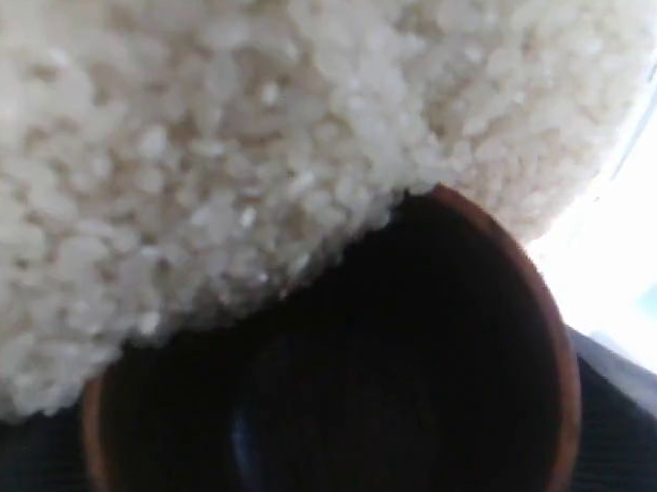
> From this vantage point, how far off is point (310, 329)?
That's 5.4 in.
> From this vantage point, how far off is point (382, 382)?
That's 5.2 in.
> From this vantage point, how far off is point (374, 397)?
That's 5.2 in.
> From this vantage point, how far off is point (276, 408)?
That's 5.2 in.
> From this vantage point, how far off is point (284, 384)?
That's 5.2 in.
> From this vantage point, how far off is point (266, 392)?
That's 5.2 in.
